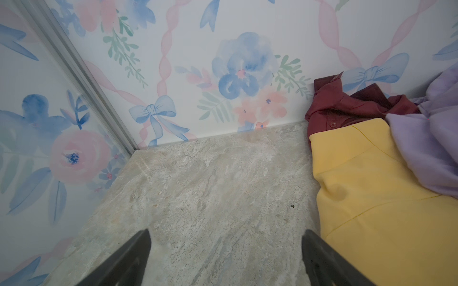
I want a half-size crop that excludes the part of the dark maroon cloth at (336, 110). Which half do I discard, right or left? Right
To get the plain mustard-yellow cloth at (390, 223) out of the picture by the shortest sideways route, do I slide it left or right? Right
